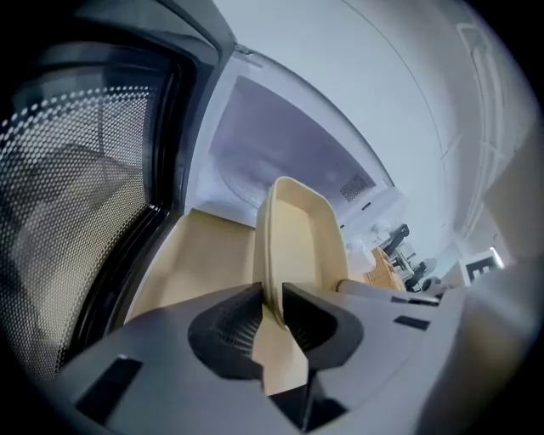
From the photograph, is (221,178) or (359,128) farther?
(221,178)

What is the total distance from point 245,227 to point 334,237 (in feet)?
0.59

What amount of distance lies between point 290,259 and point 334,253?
0.208ft

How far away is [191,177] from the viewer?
0.16 meters

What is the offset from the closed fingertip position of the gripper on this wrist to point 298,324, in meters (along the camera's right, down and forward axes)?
(0.012, 0.028, -0.030)

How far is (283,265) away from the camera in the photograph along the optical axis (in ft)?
0.48

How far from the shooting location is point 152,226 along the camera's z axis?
0.12 metres

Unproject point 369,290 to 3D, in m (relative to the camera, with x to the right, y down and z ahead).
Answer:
(0.109, 0.081, 0.113)

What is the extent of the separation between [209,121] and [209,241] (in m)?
0.18

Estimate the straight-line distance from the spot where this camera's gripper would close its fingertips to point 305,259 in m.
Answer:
0.06

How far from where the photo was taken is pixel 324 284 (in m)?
0.16

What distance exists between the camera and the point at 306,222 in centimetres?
19.3

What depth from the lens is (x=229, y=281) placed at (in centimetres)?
18.7

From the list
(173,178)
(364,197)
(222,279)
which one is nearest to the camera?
(173,178)

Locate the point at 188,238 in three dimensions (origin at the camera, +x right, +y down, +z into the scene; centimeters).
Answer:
(-14.0, 3.4, 19.1)

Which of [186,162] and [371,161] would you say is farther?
[371,161]

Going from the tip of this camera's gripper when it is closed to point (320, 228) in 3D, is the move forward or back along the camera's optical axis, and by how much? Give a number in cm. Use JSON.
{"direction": "forward", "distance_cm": 7.9}

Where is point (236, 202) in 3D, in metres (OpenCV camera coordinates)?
(-0.067, -0.030, 0.238)

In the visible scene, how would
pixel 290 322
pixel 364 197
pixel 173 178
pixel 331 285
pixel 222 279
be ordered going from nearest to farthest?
1. pixel 290 322
2. pixel 173 178
3. pixel 331 285
4. pixel 222 279
5. pixel 364 197

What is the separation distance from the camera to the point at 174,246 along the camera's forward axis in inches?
6.70

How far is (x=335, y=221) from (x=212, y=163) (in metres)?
0.29

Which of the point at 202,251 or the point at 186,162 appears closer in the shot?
the point at 186,162

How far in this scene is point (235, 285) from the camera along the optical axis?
18.8cm

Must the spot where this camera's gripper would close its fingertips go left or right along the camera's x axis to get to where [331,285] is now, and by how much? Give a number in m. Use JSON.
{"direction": "right", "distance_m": 0.072}

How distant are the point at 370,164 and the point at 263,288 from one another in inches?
9.65

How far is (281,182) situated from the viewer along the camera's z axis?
0.539 feet

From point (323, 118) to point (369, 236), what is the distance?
0.29 metres
